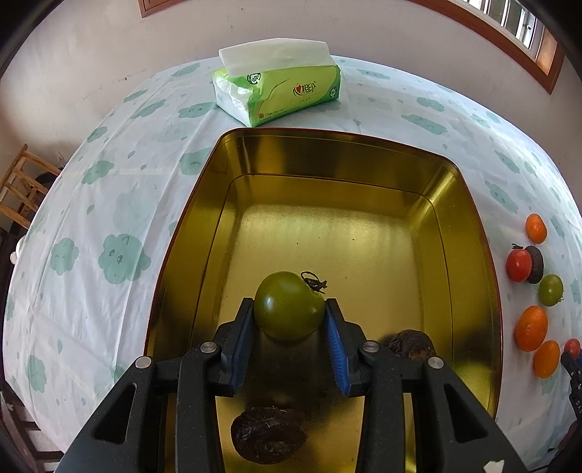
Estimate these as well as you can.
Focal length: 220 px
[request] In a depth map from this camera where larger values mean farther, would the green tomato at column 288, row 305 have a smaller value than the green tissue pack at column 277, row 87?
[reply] yes
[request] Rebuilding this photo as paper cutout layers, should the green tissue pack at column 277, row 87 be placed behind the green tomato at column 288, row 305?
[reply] yes
